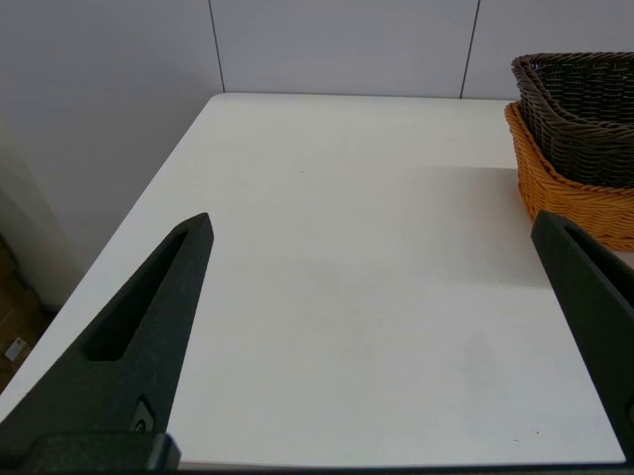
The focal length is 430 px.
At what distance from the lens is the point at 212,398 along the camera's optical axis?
0.300 metres

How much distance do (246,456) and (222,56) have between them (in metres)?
0.604

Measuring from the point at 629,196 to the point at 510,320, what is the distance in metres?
0.146

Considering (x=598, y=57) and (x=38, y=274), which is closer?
(x=598, y=57)

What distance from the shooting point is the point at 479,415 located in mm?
283

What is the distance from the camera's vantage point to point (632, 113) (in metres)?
0.459

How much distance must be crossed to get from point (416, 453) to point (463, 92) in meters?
0.596

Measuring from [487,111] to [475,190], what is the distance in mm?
238

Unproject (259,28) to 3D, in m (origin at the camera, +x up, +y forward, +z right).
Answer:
(0.315, 0.650, -0.086)

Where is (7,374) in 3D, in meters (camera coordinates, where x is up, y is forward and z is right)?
(-0.342, 1.107, -0.768)

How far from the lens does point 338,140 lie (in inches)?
23.19

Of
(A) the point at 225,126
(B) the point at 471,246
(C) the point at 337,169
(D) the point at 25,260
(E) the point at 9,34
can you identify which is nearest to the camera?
(B) the point at 471,246

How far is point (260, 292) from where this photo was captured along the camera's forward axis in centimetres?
37.8

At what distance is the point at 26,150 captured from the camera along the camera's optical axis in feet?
2.817

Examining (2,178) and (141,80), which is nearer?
(141,80)

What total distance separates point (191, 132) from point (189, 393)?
0.403 m

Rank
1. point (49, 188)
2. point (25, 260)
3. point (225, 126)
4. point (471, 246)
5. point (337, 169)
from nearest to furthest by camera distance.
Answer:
point (471, 246) → point (337, 169) → point (225, 126) → point (49, 188) → point (25, 260)

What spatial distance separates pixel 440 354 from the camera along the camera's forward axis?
322 mm

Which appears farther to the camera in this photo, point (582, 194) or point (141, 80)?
point (141, 80)

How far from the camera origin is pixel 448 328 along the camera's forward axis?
34.1 centimetres

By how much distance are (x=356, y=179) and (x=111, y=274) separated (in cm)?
28.1

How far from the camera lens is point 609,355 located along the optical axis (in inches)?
3.27

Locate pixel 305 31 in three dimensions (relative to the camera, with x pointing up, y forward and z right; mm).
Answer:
(311, 648, -16)
